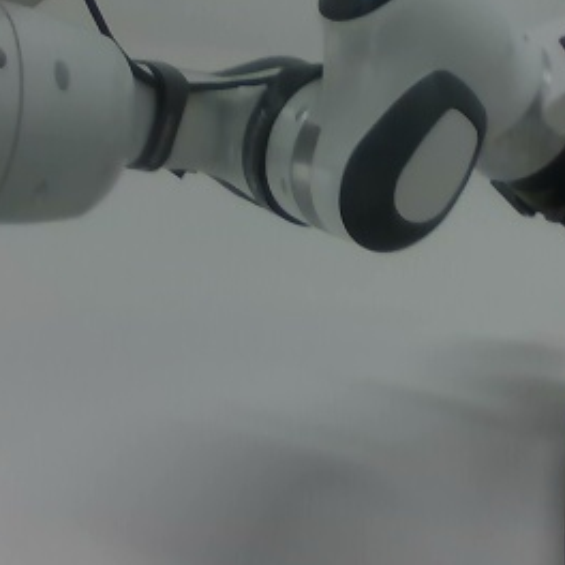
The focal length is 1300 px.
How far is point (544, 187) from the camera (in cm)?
86.0
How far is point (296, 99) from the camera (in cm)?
79.1
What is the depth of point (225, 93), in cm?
81.3
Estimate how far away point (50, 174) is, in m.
0.604
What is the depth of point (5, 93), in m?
0.588
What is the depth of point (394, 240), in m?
0.762
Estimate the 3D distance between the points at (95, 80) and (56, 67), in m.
0.021
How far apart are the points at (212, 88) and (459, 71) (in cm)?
15.3
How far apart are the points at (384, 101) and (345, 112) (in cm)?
2.3
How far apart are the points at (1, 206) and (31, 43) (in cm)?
7.7
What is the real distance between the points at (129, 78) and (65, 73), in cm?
4.6
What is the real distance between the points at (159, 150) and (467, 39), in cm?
19.5
